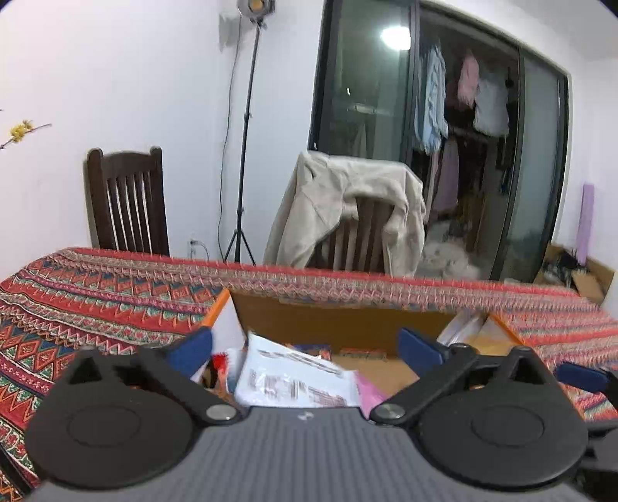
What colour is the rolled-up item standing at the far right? It is light purple.
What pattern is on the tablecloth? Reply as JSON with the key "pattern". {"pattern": "geometric stripes"}
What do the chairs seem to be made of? The chairs seem to be made of wood.
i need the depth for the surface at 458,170 293.9 cm
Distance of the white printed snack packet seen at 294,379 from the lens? 16.4 cm
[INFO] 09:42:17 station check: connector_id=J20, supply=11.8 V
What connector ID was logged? Connector J20
